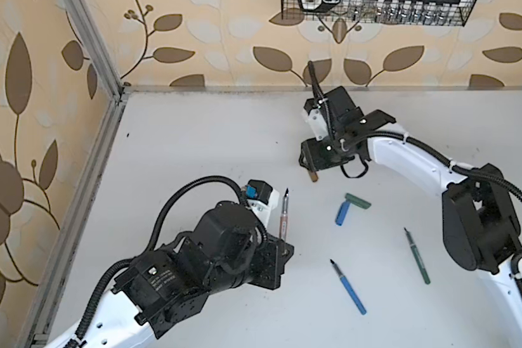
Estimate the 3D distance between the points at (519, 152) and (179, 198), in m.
0.81
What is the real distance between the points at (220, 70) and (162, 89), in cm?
16.9
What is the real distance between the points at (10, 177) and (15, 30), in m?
0.27
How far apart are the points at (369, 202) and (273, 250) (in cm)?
40.4
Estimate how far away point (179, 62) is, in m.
1.21
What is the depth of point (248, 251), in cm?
57.4
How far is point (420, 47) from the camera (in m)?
1.16
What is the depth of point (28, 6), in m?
0.92
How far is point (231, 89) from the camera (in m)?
1.25
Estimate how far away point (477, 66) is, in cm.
119.3
